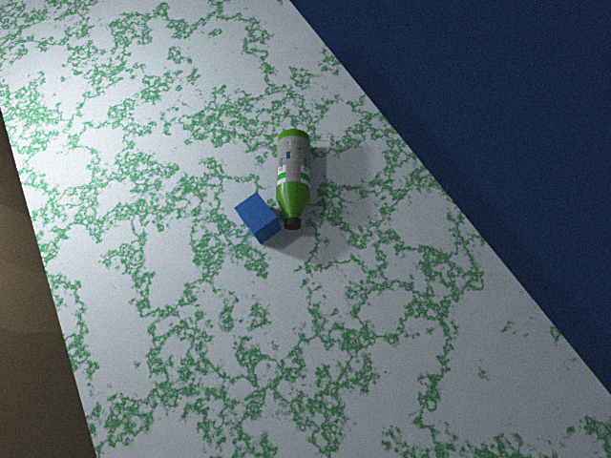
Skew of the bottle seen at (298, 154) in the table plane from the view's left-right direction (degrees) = 90
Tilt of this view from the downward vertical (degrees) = 21
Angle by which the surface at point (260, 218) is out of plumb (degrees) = 90
